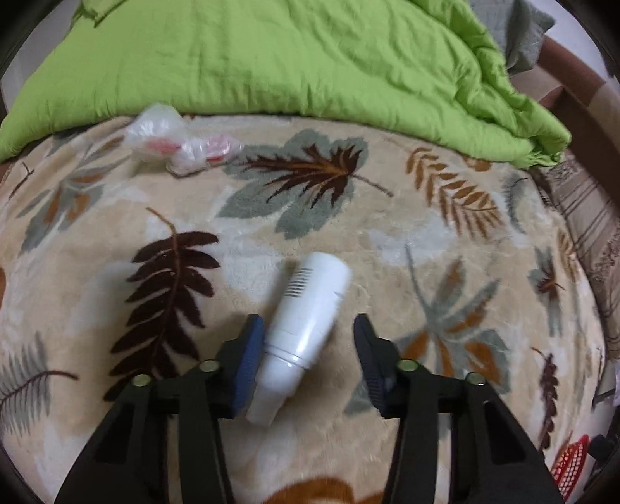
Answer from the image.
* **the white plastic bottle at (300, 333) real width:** 0.027 metres.
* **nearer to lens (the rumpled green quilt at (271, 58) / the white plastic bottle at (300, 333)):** The white plastic bottle.
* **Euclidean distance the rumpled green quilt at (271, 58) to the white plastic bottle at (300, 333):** 0.287 metres.
